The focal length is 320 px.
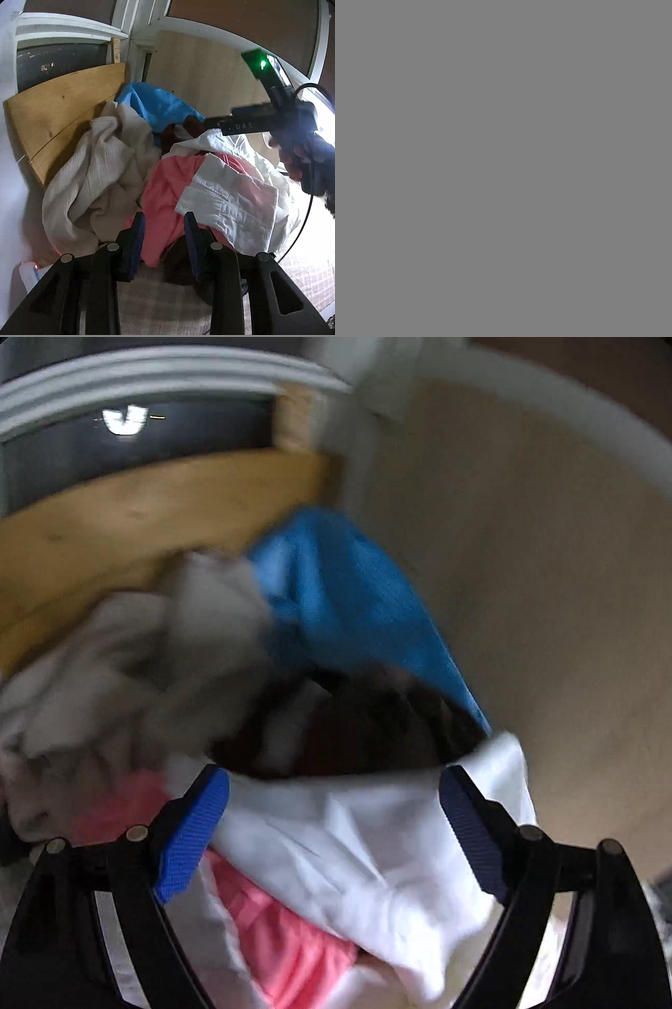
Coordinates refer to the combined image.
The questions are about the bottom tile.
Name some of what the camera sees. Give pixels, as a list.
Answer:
- pink garment [281, 922]
- white shirt [358, 854]

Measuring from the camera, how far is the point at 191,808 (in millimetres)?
80

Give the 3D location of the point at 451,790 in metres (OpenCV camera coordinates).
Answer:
(0.040, 0.041, 0.101)

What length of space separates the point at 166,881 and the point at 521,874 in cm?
8.4

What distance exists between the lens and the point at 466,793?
90 mm

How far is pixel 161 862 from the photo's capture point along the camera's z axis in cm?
5.8

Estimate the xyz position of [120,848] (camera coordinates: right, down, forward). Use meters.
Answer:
(-0.055, 0.044, 0.058)

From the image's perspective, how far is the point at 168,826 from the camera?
70 mm

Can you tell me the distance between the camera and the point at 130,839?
6.2 centimetres

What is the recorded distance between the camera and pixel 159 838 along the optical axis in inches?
2.55

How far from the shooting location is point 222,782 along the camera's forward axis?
104 mm

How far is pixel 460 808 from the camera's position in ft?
0.301
